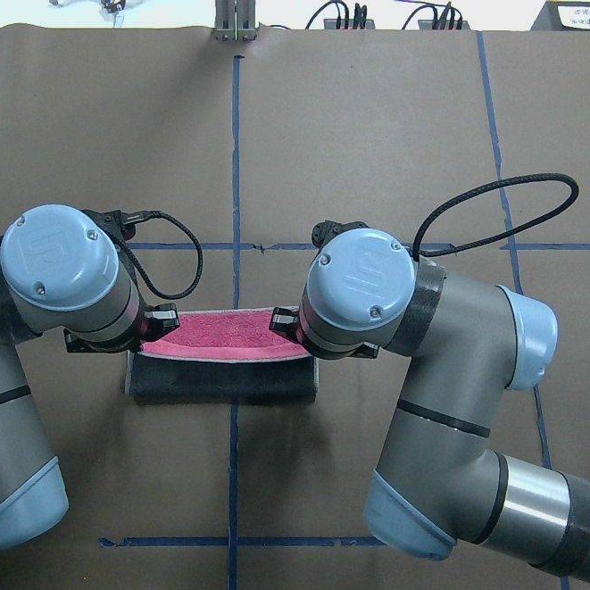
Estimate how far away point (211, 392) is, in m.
0.809
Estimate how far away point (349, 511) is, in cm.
76.9
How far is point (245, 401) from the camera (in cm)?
81.7
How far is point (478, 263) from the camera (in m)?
0.893
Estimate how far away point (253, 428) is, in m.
0.800
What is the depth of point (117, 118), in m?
0.977
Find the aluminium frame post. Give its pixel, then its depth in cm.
(235, 20), 98.9 cm
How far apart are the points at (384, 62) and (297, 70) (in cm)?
14.4
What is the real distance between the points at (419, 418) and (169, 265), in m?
0.500
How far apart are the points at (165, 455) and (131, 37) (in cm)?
68.9
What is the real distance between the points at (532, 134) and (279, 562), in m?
0.743
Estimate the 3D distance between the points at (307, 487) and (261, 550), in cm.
9.4
